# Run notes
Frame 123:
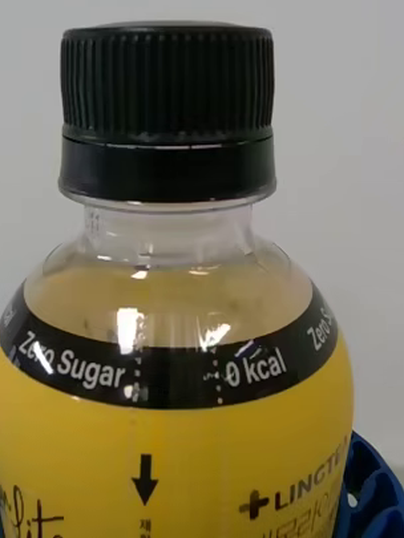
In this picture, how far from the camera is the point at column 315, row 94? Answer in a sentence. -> I'd say 32.1 centimetres.
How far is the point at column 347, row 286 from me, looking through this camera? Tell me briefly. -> Approximately 32.9 centimetres.
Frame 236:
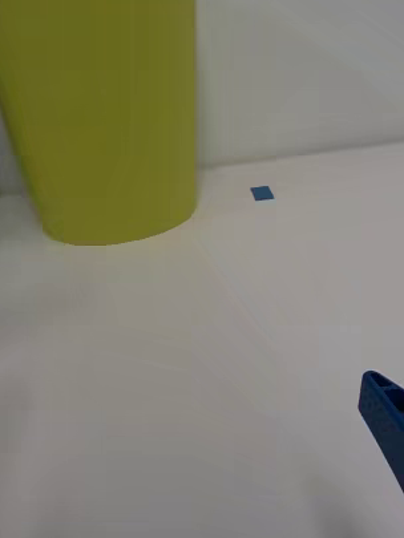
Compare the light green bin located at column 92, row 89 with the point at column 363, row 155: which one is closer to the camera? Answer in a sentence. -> The light green bin located at column 92, row 89 is closer.
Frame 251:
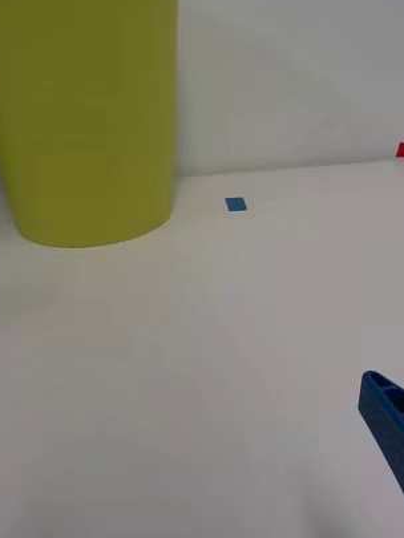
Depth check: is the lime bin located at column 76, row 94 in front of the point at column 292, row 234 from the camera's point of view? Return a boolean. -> True
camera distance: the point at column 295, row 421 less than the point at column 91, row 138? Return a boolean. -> True
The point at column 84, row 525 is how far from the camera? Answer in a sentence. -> That's 22.3 centimetres.
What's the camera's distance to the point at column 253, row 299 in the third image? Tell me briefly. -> Maybe 37.7 centimetres.
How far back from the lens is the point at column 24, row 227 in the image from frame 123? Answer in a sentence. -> The depth is 34.1 centimetres.
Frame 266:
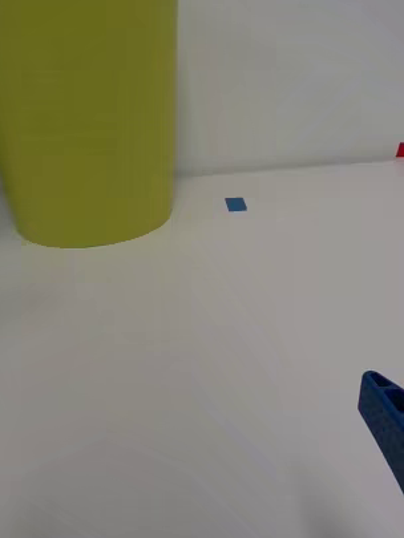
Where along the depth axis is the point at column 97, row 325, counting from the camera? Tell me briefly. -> About 35.4 centimetres from the camera.
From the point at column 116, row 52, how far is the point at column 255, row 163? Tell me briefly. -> About 27.9 centimetres apart.
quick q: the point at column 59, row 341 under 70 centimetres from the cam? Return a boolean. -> True
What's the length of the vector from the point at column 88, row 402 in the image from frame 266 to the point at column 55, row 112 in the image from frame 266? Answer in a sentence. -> I'd say 22.8 centimetres.
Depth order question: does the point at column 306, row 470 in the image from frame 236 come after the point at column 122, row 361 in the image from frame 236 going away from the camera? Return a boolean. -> False
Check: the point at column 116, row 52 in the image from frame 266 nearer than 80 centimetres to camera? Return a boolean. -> True
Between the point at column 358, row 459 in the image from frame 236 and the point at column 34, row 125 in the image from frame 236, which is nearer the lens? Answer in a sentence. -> I'd say the point at column 358, row 459 in the image from frame 236.
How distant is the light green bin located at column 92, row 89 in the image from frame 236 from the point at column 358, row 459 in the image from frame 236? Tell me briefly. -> Roughly 30.1 centimetres in a straight line.
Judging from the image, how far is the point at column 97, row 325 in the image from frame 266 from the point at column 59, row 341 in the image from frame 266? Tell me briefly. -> 2.9 centimetres or so.
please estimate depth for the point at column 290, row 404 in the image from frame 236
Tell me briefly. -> About 27.2 centimetres from the camera.
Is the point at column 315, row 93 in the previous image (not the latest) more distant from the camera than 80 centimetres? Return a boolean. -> False
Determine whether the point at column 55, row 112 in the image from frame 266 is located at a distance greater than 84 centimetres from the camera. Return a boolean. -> False
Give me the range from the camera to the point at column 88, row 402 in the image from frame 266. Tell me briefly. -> Somewhere near 28.9 centimetres.
